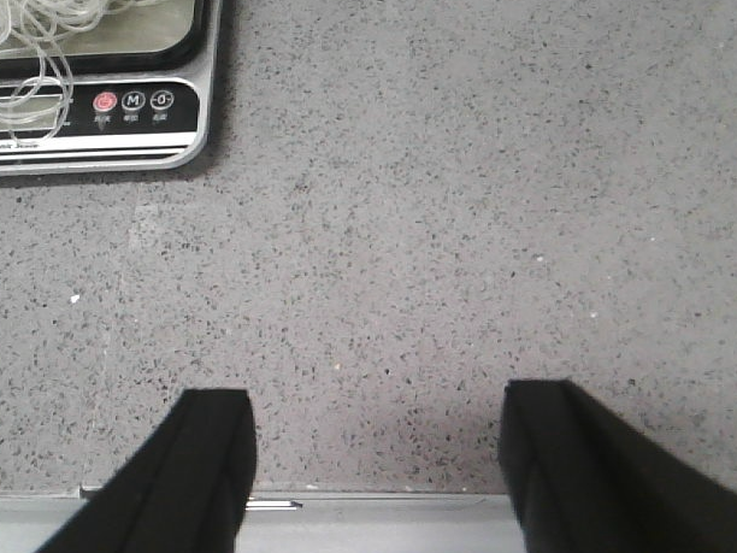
1. Is the spot at (432, 346) less than 10 centimetres out from the lens? Return a boolean.
false
2. is the spot at (86, 451) further away than 50 centimetres from cam
Return a boolean.
false
3. what depth is the spot at (76, 234) at
Answer in centimetres. Number only.
29.7
4. Estimate the camera's range to the spot at (621, 188). Answer in centimetres. Number only.
29.4
5. Tell me which of the spot at (75, 152) and the spot at (75, 534) is more distant from the lens.
spot at (75, 152)
6. distance camera the spot at (494, 359)
Answer in centimetres. Number only.
26.3
